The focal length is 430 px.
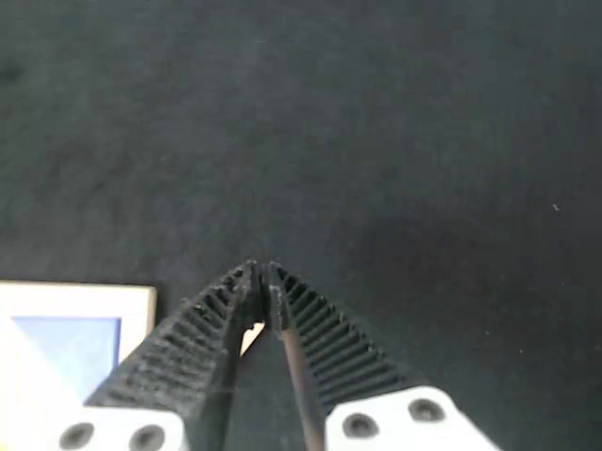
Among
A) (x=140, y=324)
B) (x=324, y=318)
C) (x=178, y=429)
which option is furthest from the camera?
(x=140, y=324)

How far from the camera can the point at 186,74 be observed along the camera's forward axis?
18.8cm

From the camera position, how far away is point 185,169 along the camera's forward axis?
183mm

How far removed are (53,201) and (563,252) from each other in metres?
0.217

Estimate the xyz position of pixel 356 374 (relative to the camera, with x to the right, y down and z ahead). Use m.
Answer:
(0.013, 0.032, 0.089)

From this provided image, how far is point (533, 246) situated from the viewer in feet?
0.582

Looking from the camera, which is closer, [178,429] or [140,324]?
[178,429]

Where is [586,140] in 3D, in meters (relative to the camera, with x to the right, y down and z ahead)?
(0.123, -0.033, 0.181)

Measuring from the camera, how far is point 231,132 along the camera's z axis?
185 mm

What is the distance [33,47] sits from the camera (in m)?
0.193

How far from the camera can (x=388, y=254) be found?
178mm

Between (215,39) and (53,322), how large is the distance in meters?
0.138

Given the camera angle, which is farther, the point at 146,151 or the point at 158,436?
the point at 146,151

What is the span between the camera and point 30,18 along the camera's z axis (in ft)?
0.638

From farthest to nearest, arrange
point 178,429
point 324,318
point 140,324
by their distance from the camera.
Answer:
point 140,324 > point 324,318 > point 178,429

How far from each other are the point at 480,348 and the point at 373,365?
0.104 metres

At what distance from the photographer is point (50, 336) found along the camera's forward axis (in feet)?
0.576

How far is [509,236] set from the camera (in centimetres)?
17.8

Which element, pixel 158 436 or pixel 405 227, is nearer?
pixel 158 436

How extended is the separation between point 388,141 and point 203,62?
3.46 inches

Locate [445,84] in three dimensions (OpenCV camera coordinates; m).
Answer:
(0.064, -0.058, 0.185)

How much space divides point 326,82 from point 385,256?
0.079 meters

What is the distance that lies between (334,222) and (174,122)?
82 mm
